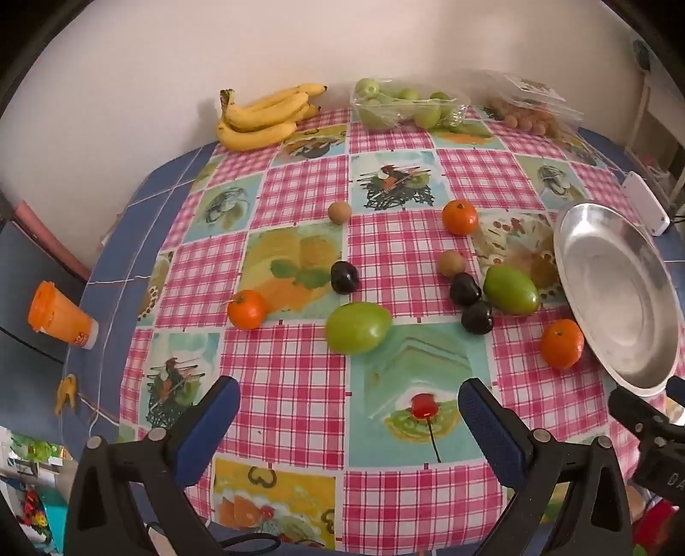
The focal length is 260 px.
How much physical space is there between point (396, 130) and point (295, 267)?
285 millimetres

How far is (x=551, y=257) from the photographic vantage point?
221mm

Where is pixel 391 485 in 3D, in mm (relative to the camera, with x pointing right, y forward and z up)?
(33, 161, -139)

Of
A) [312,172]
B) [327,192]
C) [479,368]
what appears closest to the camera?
[479,368]

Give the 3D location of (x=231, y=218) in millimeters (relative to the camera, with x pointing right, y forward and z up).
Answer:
(-159, 326, 114)

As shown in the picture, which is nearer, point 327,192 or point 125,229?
point 327,192

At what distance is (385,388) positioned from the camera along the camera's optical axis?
199 millimetres

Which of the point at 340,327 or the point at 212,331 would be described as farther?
the point at 212,331

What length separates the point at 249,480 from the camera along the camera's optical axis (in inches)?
6.98

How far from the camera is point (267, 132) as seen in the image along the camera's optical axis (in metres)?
0.383

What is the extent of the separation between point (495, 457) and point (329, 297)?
0.648 feet

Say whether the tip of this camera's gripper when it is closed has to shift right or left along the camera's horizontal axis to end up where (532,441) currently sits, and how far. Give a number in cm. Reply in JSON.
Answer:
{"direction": "right", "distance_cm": 5.9}

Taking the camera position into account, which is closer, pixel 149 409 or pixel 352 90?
pixel 149 409

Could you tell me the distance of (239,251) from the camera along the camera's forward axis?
293 mm

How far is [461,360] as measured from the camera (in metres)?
0.198

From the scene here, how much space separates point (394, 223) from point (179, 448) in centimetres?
26.7

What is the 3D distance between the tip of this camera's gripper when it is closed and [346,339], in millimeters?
65

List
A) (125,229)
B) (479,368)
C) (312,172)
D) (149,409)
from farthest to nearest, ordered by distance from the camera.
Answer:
(125,229), (312,172), (149,409), (479,368)

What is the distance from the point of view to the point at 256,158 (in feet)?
1.283

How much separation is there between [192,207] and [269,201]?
159 millimetres

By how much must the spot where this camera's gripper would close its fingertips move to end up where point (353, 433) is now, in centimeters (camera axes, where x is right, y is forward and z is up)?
(0.5, 5.6, -6.8)

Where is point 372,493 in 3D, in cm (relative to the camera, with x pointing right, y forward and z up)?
(1.9, 16.0, -14.6)

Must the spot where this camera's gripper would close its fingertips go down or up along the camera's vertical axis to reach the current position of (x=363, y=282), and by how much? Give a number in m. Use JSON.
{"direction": "up", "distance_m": 0.053}

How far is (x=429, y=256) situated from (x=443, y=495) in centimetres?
21.4

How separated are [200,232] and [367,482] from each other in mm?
368

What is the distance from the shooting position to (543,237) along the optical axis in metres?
0.232

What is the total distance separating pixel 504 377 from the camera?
0.183 meters
